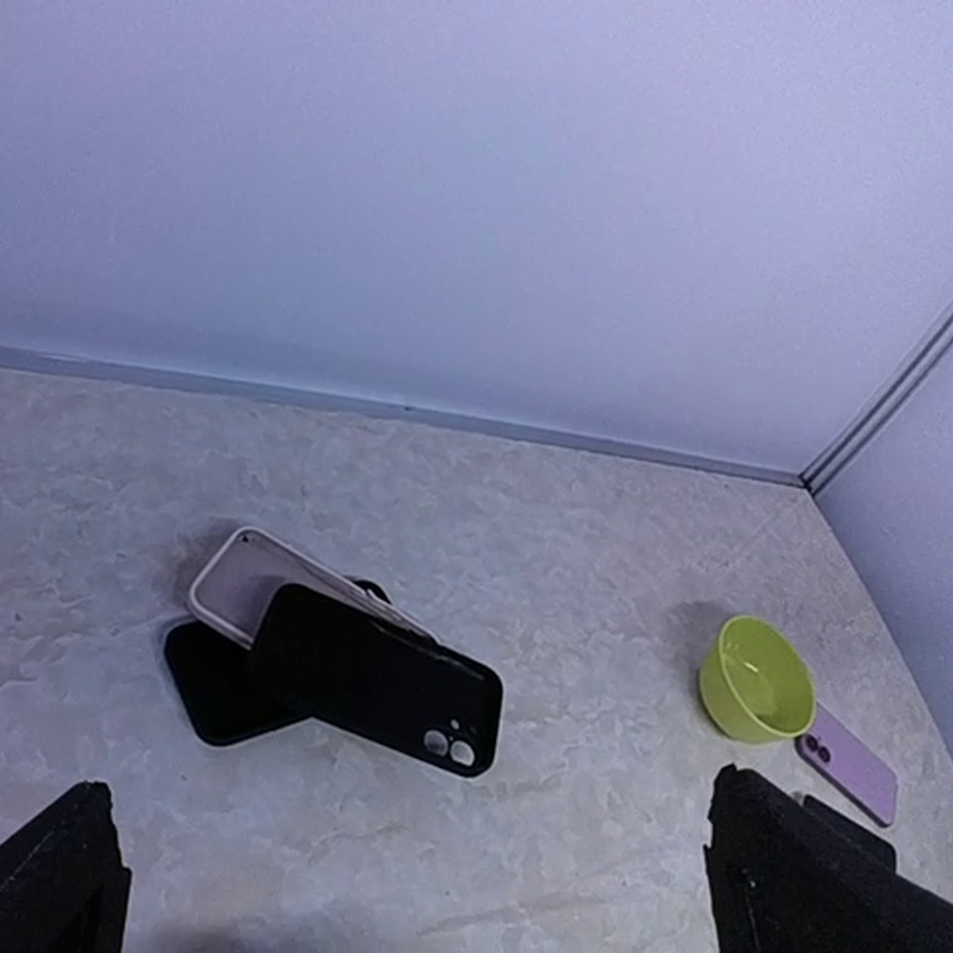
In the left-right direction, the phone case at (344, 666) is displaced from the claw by 1.4 inches to the left.
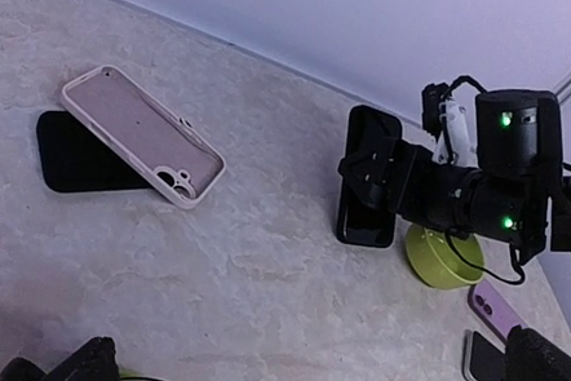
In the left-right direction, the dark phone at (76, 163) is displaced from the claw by 7.1 inches to the left.
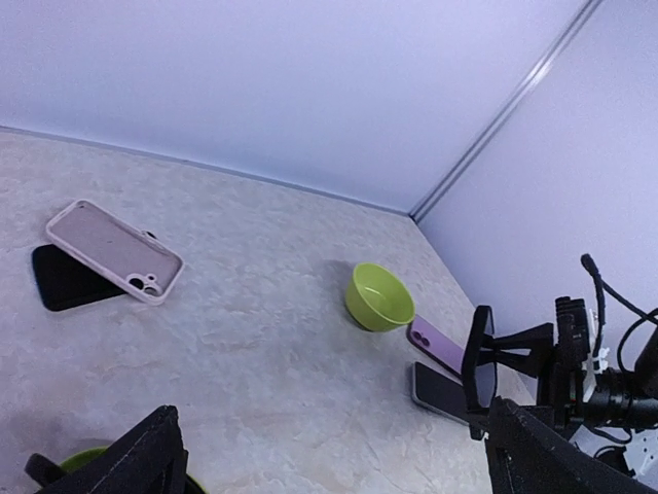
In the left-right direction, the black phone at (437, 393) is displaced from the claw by 6.1 inches to the right.
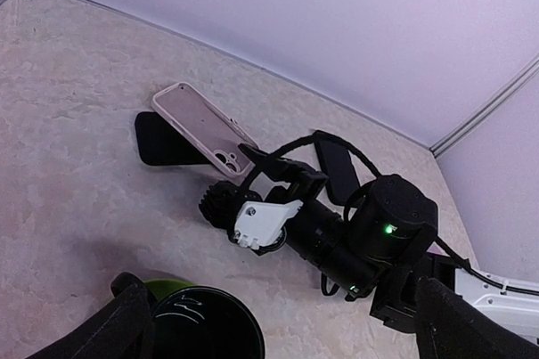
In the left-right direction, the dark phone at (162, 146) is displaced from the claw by 5.5 inches to the left.
